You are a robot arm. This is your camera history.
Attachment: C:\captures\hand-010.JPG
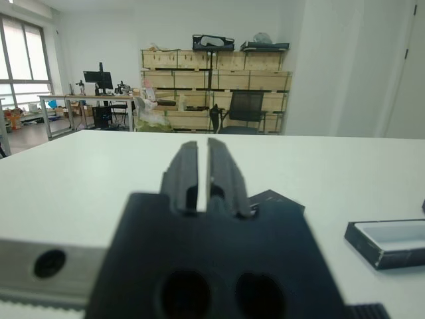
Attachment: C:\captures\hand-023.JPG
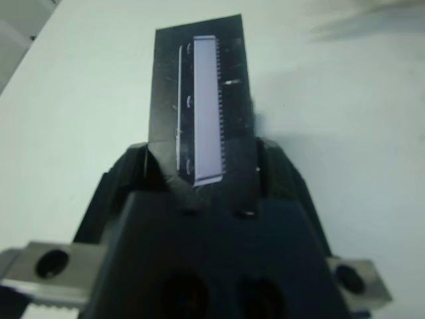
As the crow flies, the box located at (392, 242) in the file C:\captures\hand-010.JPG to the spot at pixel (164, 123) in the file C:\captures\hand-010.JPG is 240 cm.
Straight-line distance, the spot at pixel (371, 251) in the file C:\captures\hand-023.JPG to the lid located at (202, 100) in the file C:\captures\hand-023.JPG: 16 cm.
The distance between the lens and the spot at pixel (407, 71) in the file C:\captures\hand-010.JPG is 196 cm.
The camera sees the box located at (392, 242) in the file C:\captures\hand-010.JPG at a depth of 19 cm.
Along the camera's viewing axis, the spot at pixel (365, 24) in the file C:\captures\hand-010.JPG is 201 cm out.
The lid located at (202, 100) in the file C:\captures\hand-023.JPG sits 10 cm from the camera.
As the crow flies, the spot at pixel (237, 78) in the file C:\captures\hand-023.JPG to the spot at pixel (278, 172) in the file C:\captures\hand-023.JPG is 5 cm.
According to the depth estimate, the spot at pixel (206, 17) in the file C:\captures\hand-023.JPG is 31 cm from the camera.
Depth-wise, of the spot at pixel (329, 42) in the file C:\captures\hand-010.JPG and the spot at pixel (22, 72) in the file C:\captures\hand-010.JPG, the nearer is the spot at pixel (329, 42) in the file C:\captures\hand-010.JPG.
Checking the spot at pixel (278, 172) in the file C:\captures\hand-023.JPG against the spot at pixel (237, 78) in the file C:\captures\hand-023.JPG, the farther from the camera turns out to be the spot at pixel (237, 78) in the file C:\captures\hand-023.JPG.
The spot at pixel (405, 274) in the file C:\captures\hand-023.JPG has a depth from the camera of 13 cm.
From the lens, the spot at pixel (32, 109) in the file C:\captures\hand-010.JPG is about 403 cm away.
